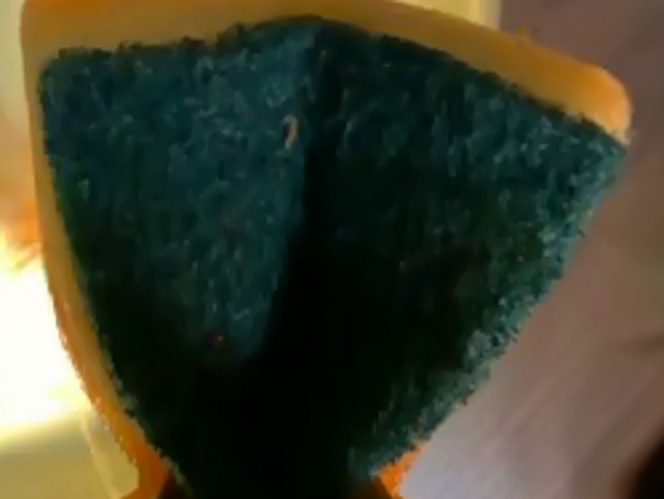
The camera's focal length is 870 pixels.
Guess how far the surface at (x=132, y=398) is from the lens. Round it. 3 inches
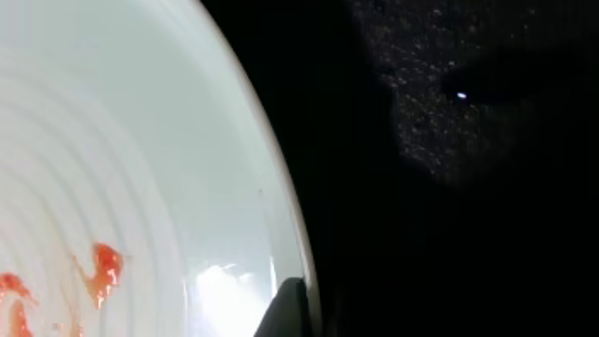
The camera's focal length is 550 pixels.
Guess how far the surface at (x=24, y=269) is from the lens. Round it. 5 inches
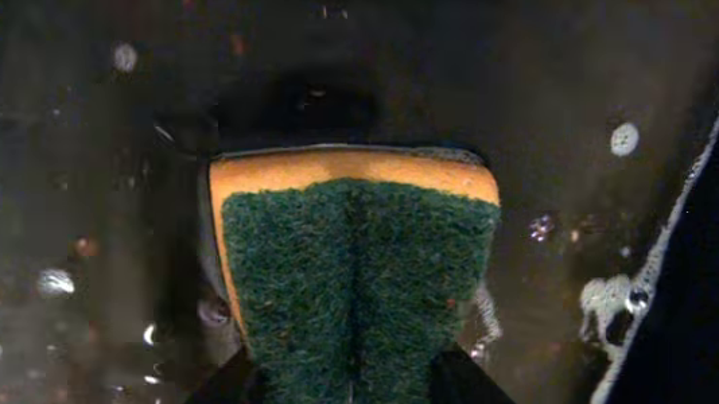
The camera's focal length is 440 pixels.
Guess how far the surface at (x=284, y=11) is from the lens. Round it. 4 inches
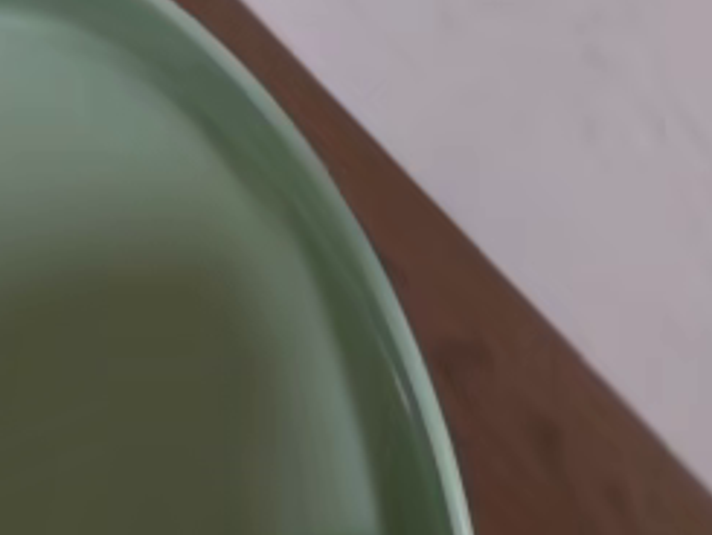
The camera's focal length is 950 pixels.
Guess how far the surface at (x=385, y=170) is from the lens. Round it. 22 inches
